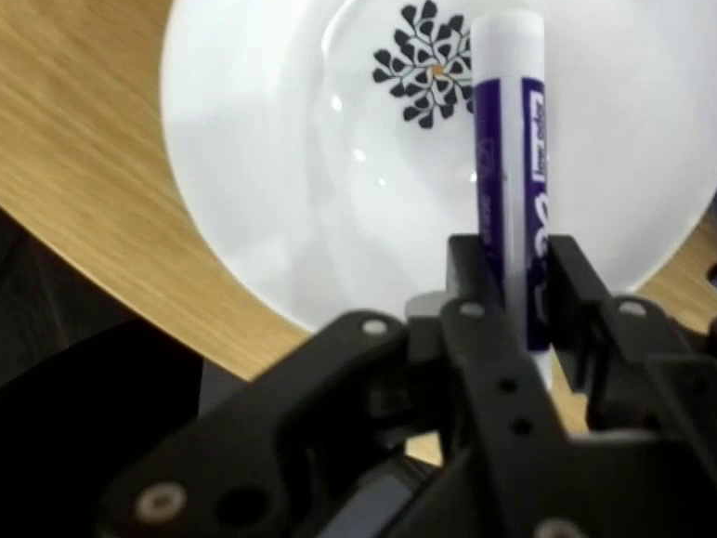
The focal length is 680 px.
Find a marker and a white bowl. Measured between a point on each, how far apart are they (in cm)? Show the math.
Marker: pixel (512, 166), depth ≈ 15.3 cm
White bowl: pixel (251, 111), depth ≈ 17.2 cm
Offset across the image ≈ 6.4 cm
Depth offset = 17.2 - 15.3 = 1.9 cm
Straight-line distance = √(offset across the image² + depth offset²) = √(6.4² + 1.9²) = 6.7 cm
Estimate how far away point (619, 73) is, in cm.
19.9
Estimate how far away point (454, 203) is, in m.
0.21
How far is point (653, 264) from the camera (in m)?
0.20
